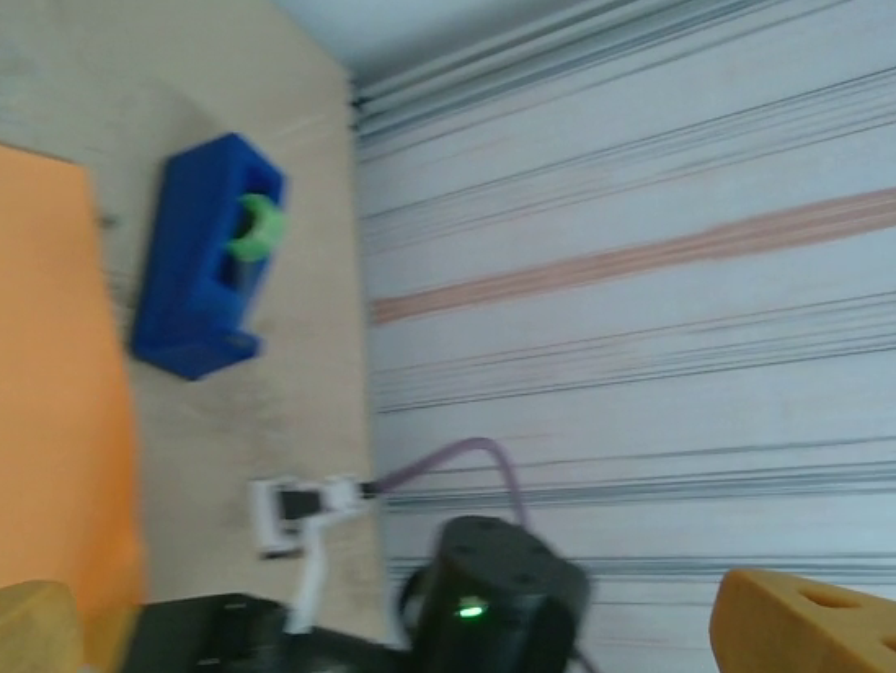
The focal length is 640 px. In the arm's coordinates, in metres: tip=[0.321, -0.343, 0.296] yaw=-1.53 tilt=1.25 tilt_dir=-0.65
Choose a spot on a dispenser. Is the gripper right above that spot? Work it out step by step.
Dispenser: pixel (211, 252)
Where the gripper would land: left of the picture
Error right in the picture: about 0.164 m
Error up in the picture: about 0.209 m
Picture right, in the arm's axes = (cos(yaw), sin(yaw)) = (cos(-1.53), sin(-1.53)) = (0.041, -0.999)
Picture up, in the arm's axes = (-sin(yaw), cos(yaw)) = (0.999, 0.041)
Move = error right * picture right + error up * picture up = 0.164 * (0.041, -0.999) + 0.209 * (0.999, 0.041) = (0.216, -0.155) m
Goal = tip + move = (0.321, -0.343) + (0.216, -0.155) = (0.537, -0.498) m
Length of the move = sqrt(0.216^2 + (-0.155)^2) = 0.266 m
Lined up (within 0.02 m)? 0.266 >= 0.02, so no
